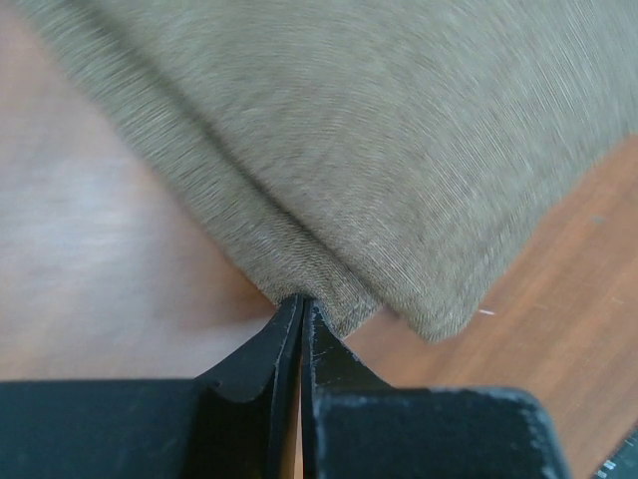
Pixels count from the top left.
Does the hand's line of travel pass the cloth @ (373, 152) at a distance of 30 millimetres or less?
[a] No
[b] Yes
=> [a] No
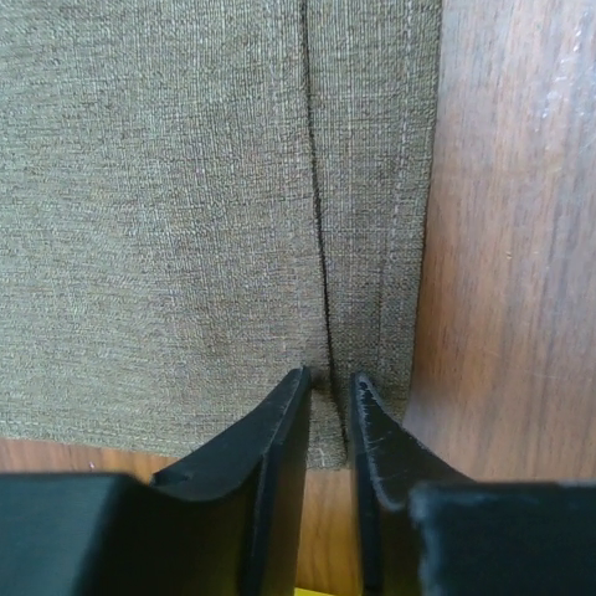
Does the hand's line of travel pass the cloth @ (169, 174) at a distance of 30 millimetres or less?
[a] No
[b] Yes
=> [a] No
